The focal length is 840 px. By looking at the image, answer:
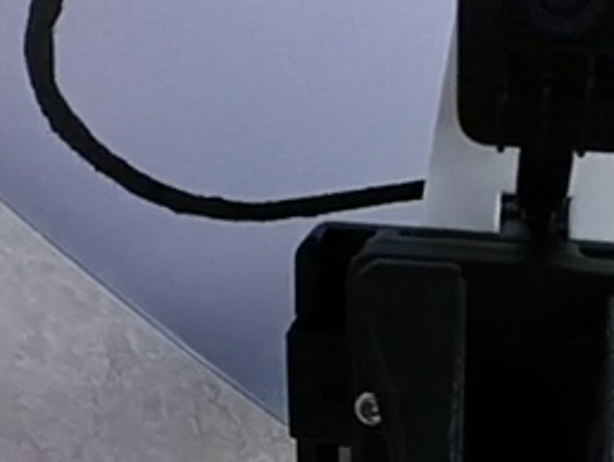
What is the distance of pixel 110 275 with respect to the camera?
838 millimetres

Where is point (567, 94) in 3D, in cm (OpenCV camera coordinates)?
(4.5, -2.4, 14.0)

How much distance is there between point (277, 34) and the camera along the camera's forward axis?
0.74m

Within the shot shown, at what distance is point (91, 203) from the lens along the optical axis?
2.719ft

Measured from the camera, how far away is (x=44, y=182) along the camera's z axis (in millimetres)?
842

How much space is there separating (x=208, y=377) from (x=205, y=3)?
13.18 inches

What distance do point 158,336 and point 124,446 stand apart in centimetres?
15.9

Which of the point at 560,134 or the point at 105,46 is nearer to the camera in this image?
the point at 560,134

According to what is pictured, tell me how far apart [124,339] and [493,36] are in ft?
1.99

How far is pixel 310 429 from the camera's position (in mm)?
182

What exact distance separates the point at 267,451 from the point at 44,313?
0.702 ft

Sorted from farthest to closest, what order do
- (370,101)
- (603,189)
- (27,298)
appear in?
1. (370,101)
2. (27,298)
3. (603,189)

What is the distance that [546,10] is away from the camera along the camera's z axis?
13.2 centimetres

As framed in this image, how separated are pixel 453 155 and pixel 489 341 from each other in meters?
0.04

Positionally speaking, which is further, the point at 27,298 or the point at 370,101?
the point at 370,101

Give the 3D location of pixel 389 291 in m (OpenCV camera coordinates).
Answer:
(0.014, 0.011, 0.146)

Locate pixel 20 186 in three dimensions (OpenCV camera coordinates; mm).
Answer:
(-302, -48, 854)

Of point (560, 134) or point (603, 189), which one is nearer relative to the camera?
point (560, 134)

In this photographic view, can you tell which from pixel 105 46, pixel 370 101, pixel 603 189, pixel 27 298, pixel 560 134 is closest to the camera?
pixel 560 134

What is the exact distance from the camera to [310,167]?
0.75 metres

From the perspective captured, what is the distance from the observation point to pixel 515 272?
15.1 cm

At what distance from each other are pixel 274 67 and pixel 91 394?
0.33 metres

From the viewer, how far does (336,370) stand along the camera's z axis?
17.1 centimetres
